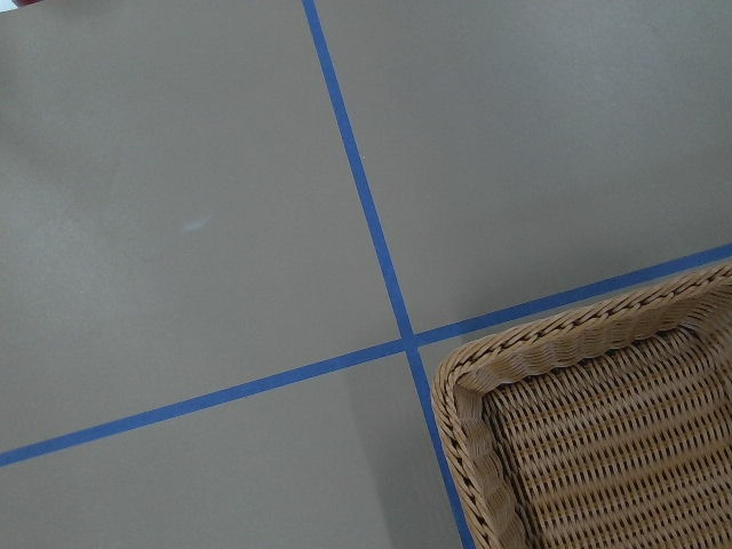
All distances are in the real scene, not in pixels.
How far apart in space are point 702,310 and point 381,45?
33.5 cm

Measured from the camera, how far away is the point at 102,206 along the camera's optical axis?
0.455 meters

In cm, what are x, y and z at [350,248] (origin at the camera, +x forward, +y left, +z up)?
(43.5, 1.3, 2.3)

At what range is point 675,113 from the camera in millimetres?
442

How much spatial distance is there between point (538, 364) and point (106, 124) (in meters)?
0.414

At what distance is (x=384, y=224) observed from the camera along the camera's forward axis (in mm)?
437

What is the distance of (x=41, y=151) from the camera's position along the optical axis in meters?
0.469

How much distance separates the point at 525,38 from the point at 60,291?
17.82 inches

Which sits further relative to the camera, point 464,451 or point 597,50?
point 597,50

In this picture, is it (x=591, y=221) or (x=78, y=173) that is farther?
(x=78, y=173)

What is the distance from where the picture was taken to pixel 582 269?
0.420 meters

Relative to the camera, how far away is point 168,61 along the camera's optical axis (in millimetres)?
480

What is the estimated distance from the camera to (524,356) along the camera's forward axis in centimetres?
36.2

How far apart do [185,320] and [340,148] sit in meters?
0.193

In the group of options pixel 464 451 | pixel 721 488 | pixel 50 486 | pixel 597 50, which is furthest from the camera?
pixel 597 50

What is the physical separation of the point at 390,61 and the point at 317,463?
343mm

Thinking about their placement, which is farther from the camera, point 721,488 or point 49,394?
point 49,394

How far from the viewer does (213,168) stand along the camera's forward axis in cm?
45.6

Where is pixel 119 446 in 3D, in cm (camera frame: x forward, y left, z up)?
(41.3, 19.2, -13.3)

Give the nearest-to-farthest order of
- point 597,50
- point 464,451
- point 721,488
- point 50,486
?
1. point 464,451
2. point 721,488
3. point 50,486
4. point 597,50

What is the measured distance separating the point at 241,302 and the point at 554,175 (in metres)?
0.276

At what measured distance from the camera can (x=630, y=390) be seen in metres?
0.379

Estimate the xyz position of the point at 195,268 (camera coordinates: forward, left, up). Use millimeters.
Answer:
(439, 141, 7)
